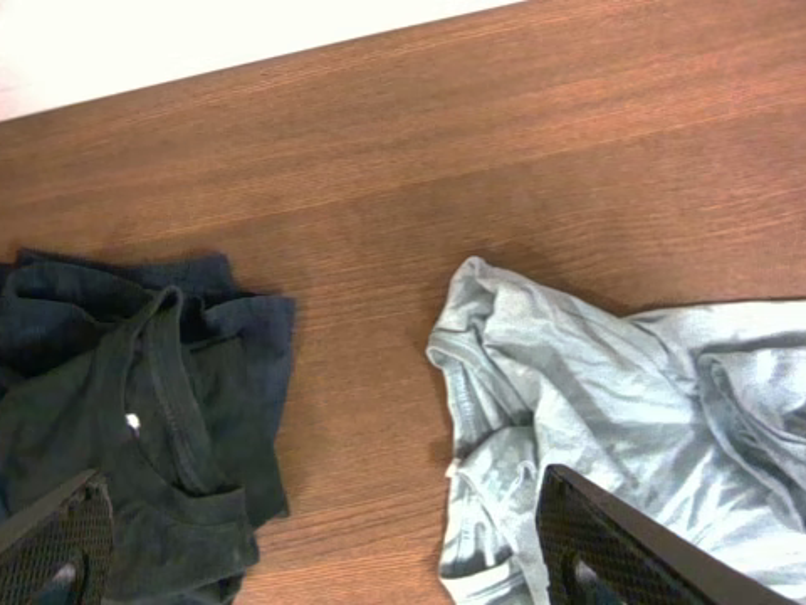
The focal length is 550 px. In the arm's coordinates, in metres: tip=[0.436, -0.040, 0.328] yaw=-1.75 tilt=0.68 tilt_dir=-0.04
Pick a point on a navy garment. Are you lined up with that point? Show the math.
Navy garment: at (31, 313)
Spot straight below the gripper: (374, 440)
Offset right in the picture ≈ -0.257 m
Offset up in the picture ≈ 0.090 m
Picture right, in the arm's axes = (cos(yaw), sin(yaw)) = (cos(-1.75), sin(-1.75)) = (-0.178, -0.984)
Picture up, in the arm's axes = (-sin(yaw), cos(yaw)) = (0.984, -0.178)
Move = offset right * picture right + offset up * picture up = -0.257 * (-0.178, -0.984) + 0.090 * (0.984, -0.178) = (0.134, 0.237) m
Goal = tip + move = (0.436, -0.040) + (0.134, 0.237) = (0.570, 0.197) m
Distance to move = sqrt(0.134^2 + 0.237^2) = 0.272 m
Lined up (within 0.02 m)? 0.272 >= 0.02, so no
